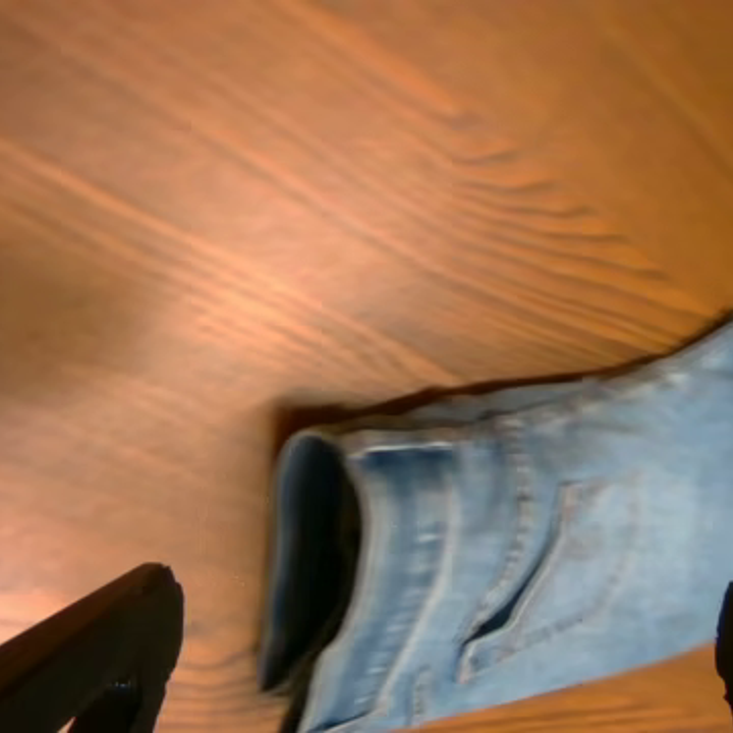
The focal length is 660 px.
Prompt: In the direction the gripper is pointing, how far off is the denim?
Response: 236 millimetres

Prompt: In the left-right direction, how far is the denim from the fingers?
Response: Right: 67 millimetres

